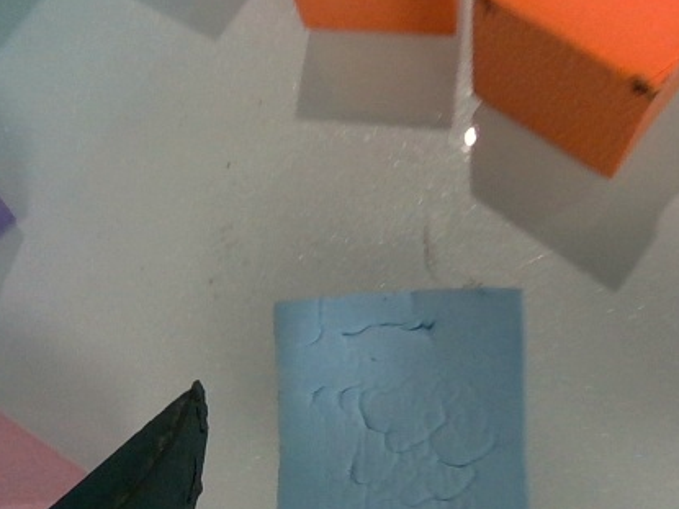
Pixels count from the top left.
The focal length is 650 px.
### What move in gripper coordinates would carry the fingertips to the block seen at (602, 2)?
The gripper should go 4.9 cm to the right, 3.9 cm up and 11.7 cm forward.

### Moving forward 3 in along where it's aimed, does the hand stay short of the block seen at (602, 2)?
yes

